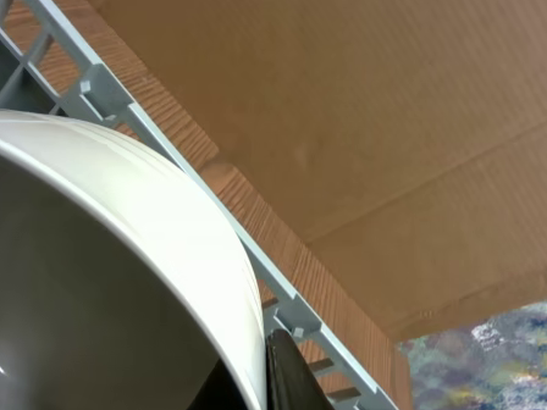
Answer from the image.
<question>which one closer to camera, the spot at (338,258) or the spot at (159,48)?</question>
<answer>The spot at (159,48), by the look of it.</answer>
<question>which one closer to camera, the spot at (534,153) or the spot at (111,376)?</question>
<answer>The spot at (111,376), by the look of it.</answer>
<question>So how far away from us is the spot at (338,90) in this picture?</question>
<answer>Roughly 0.423 m.</answer>
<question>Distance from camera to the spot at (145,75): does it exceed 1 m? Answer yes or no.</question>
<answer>no</answer>
